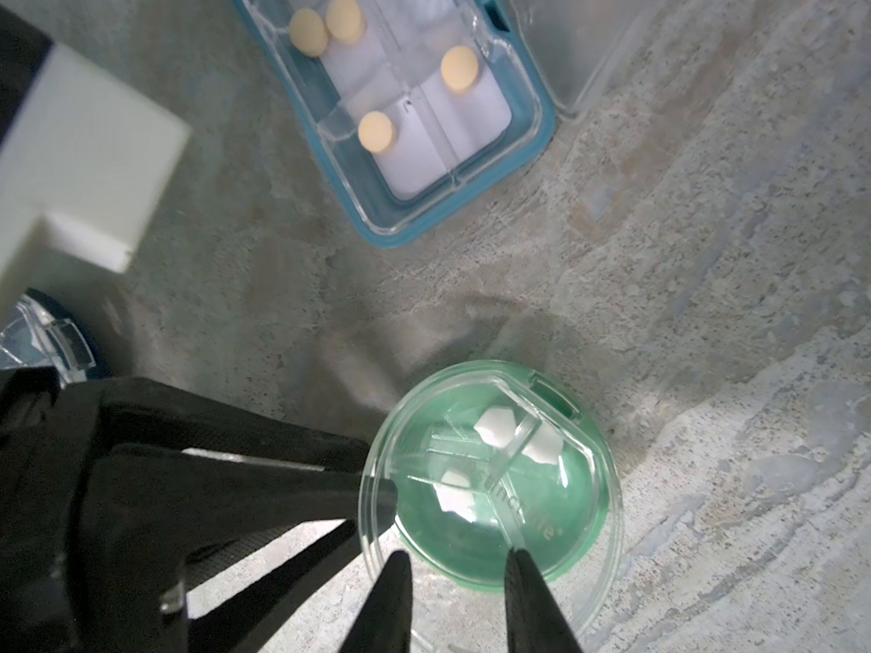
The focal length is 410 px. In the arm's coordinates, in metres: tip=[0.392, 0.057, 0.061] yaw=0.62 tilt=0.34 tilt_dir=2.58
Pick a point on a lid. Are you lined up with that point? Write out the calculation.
Lid: at (493, 457)
Where the gripper would land: (469, 476)
Error right in the image ≈ 0.008 m
Error up in the image ≈ 0.006 m
Image right, in the arm's axes = (cos(yaw), sin(yaw)) = (cos(0.62), sin(0.62)) = (0.814, 0.581)
Image up, in the arm's axes = (-sin(yaw), cos(yaw)) = (-0.581, 0.814)
Move = error right · image right + error up · image up = 0.008 · (0.814, 0.581) + 0.006 · (-0.581, 0.814) = (0.003, 0.010) m
New position = tip + move = (0.392, 0.057) + (0.003, 0.010) = (0.395, 0.067) m
Length of the move = √(0.003² + 0.010²) = 0.010 m
Lined up (within 0.02 m)? 0.010 < 0.02, so yes
